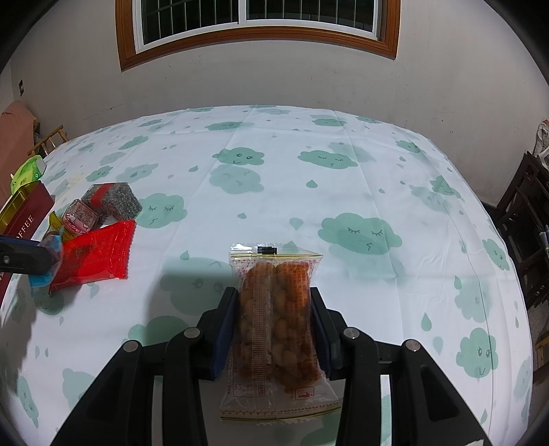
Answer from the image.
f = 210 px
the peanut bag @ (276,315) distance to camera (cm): 9.8
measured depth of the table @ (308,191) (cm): 19.8
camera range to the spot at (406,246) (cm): 15.5
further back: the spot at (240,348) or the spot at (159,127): spot at (159,127)
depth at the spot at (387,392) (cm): 8.7
